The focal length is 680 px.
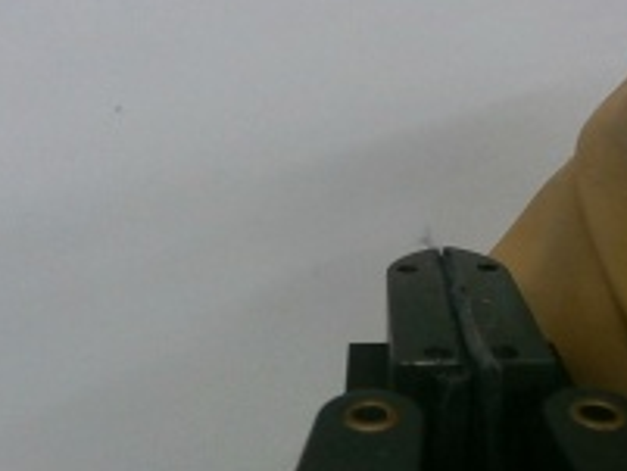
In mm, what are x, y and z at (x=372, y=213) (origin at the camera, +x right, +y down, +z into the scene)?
(14, -5, 155)

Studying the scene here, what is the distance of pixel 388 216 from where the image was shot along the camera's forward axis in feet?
0.508

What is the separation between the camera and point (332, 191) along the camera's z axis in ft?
0.520

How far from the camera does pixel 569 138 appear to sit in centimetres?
16.9

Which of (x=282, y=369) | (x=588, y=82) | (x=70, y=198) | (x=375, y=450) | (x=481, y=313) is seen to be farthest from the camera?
(x=588, y=82)

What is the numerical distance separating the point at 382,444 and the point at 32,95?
14.4cm

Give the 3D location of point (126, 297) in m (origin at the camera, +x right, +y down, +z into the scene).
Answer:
(-0.038, 0.013, 0.143)

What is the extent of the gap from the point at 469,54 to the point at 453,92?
0.016 m

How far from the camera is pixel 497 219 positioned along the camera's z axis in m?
0.154

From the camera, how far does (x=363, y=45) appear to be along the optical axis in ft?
0.613

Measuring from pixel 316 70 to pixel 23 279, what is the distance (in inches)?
3.46

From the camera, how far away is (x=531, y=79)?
180 mm

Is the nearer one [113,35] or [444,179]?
[444,179]

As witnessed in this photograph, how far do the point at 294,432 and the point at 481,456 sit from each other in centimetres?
5.9

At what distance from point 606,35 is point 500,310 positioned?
0.141 m

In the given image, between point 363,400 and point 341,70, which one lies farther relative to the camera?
point 341,70

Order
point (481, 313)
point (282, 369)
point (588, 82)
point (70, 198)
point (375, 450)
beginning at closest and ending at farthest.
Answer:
point (375, 450) → point (481, 313) → point (282, 369) → point (70, 198) → point (588, 82)

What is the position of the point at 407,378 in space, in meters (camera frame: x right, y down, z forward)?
(0.011, 0.017, 0.077)

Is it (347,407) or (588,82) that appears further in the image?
(588,82)

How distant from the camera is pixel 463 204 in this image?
6.17 inches

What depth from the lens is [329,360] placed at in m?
0.135

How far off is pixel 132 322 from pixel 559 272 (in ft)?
0.289

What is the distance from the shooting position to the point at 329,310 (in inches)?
5.56
